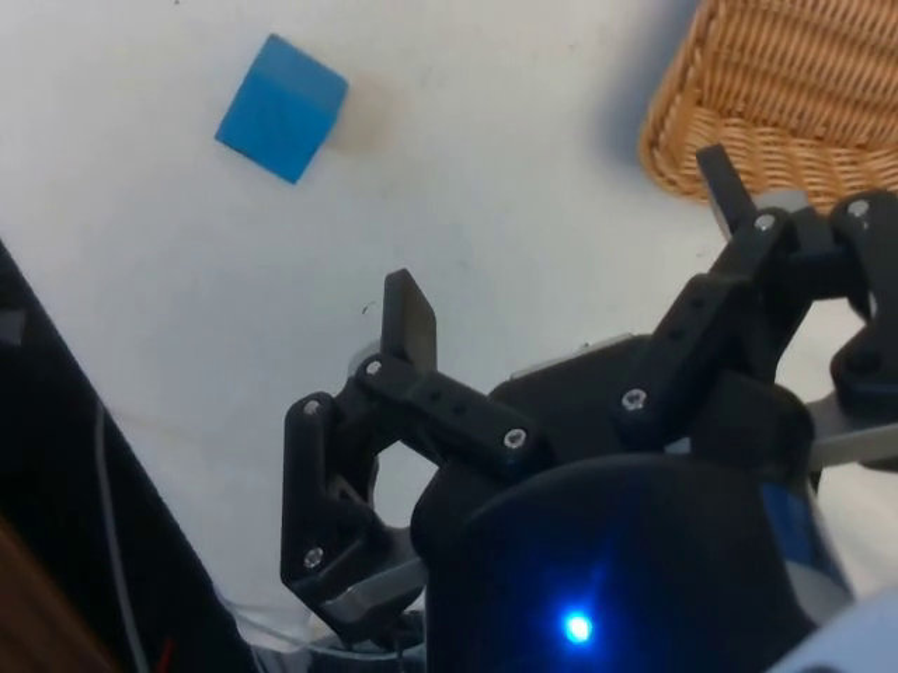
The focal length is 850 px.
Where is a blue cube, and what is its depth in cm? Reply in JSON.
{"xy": [281, 108], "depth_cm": 44.7}
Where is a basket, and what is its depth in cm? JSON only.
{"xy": [786, 84], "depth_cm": 45.6}
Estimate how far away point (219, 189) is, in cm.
53.9
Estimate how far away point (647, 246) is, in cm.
54.6
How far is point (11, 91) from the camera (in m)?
0.505
